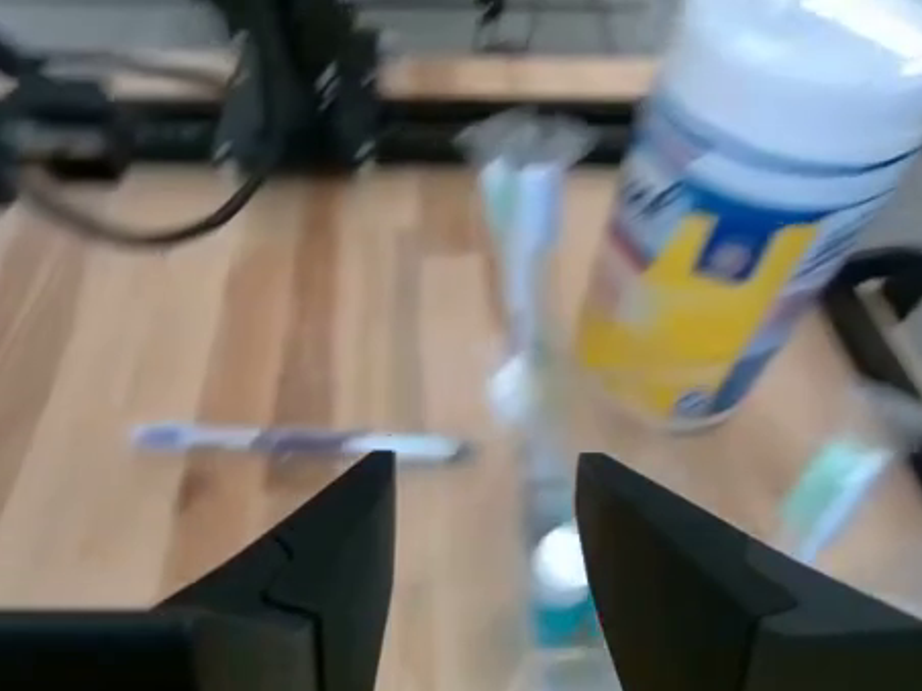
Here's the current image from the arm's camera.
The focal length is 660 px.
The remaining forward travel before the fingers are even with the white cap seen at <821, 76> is 5.9 inches.
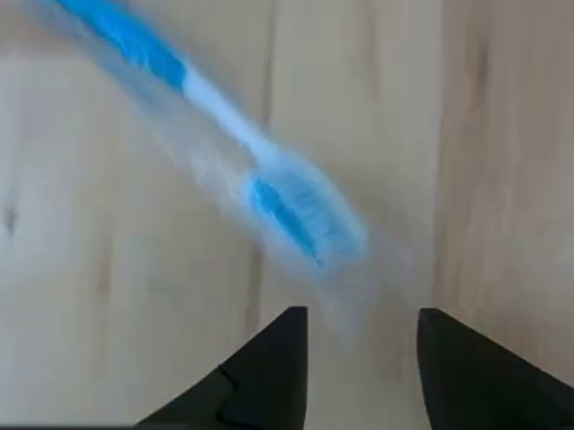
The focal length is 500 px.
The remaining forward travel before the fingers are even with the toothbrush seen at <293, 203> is 1.0 inches.
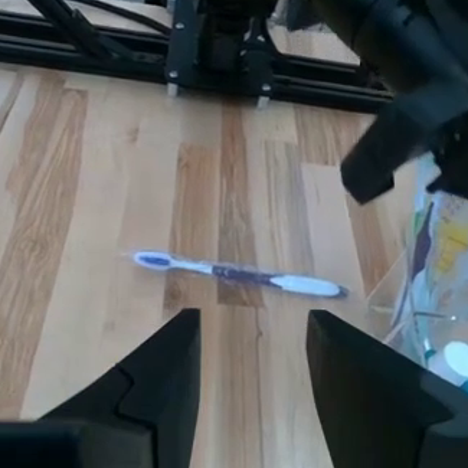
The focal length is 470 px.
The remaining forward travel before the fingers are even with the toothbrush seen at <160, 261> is 10.6 inches.
